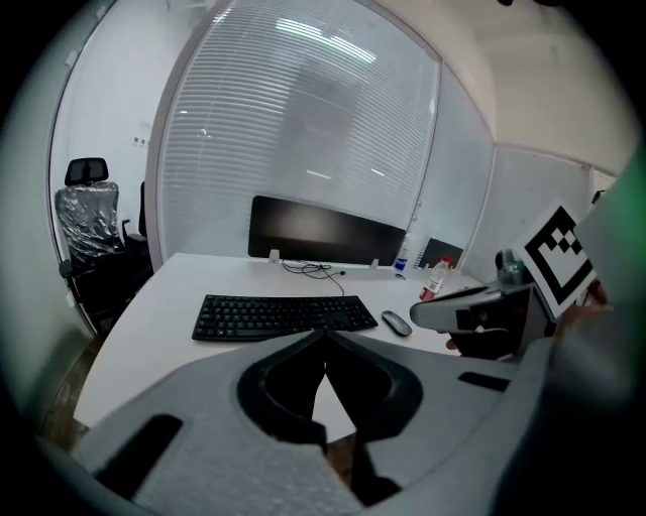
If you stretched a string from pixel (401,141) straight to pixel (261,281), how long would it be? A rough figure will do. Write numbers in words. Ninety-two centimetres
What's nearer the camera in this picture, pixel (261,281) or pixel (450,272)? Pixel (261,281)
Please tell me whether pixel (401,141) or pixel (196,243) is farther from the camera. Pixel (401,141)
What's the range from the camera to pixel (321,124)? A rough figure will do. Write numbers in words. Forty-nine centimetres
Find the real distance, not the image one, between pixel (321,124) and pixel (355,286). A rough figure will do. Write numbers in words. Sixty-seven centimetres
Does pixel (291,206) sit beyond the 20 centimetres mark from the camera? Yep
